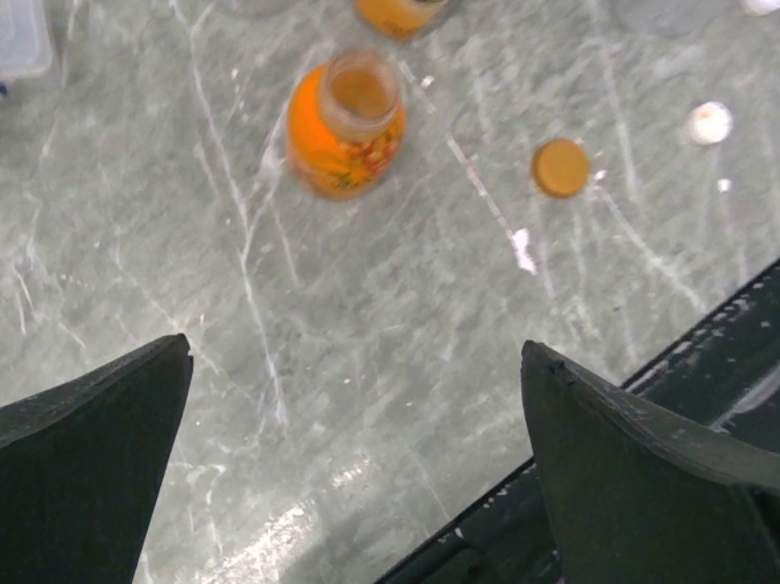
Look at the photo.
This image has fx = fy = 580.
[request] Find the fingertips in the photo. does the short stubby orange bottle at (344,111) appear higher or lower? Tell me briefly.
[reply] In the photo, the short stubby orange bottle at (344,111) appears higher than the fingertips.
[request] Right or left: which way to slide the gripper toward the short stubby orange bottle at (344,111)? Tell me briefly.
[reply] The short stubby orange bottle at (344,111) is positioned to the gripper's left.
